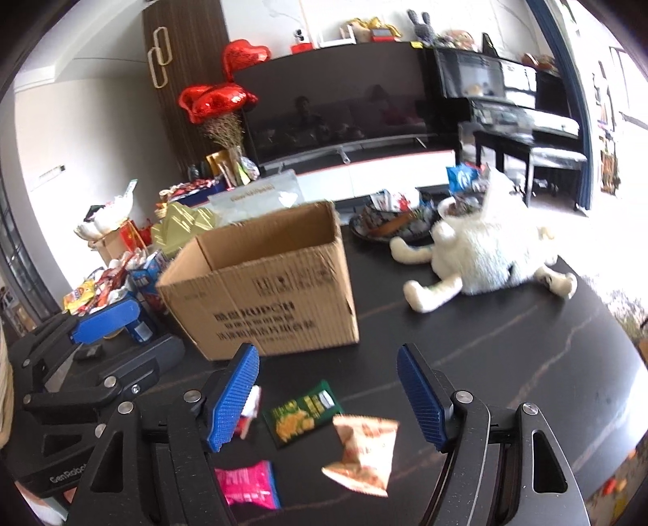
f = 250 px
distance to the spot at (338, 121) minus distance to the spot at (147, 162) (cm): -96
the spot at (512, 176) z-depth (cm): 142
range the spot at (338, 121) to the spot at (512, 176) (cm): 138
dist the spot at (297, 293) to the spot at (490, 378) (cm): 25
